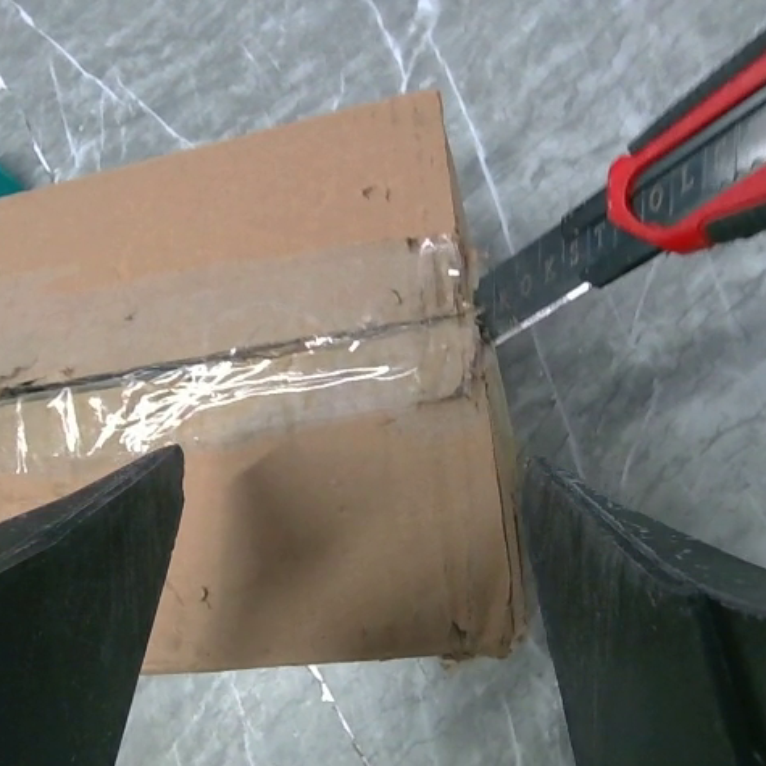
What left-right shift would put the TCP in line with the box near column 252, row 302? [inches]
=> 1.2 in left.
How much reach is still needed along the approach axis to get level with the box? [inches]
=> 2.1 in.
